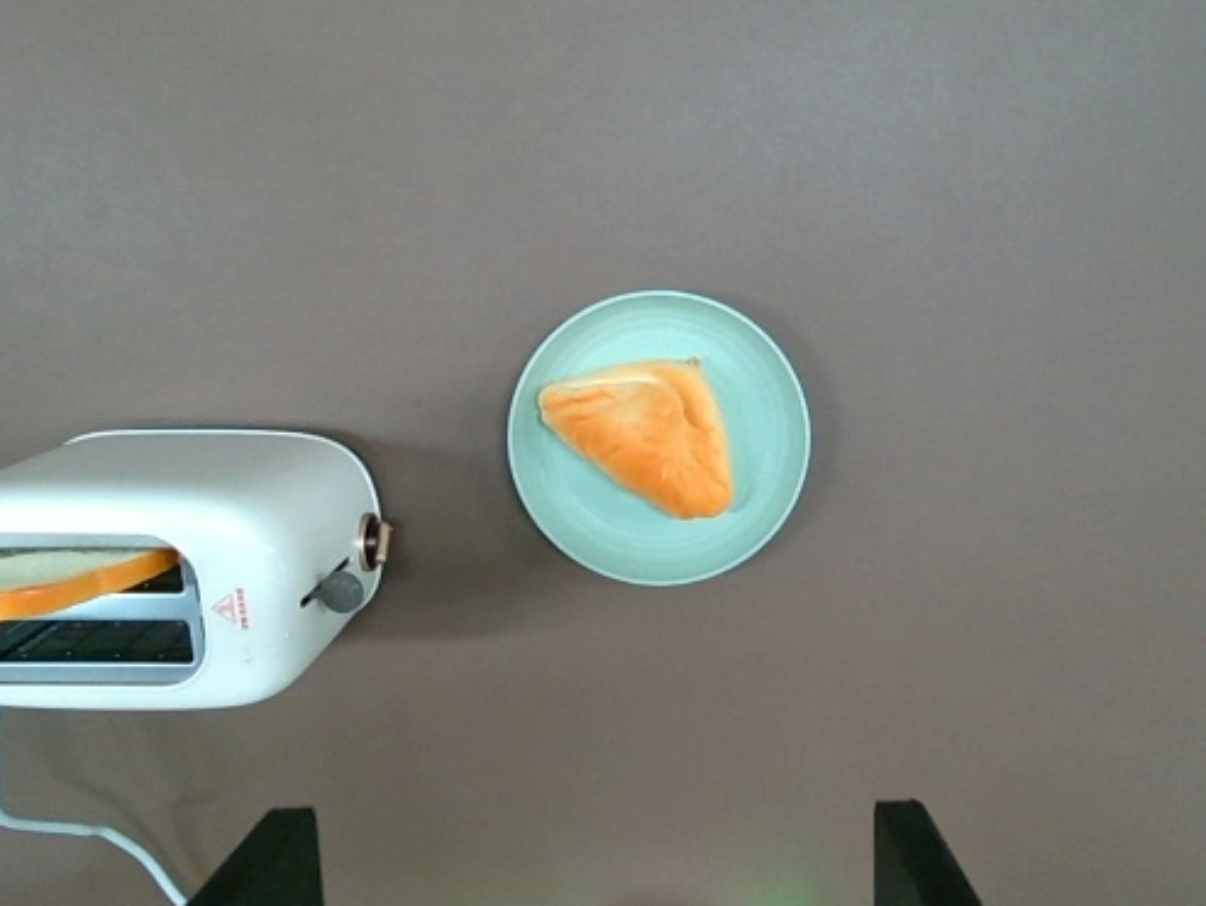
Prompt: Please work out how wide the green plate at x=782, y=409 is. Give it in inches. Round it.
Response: 8 in

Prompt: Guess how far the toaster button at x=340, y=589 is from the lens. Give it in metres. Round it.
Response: 0.53 m

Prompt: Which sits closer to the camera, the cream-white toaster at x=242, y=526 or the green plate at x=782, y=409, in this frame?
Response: The cream-white toaster

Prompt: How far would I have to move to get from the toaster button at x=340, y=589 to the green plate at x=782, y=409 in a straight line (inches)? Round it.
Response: 12 in

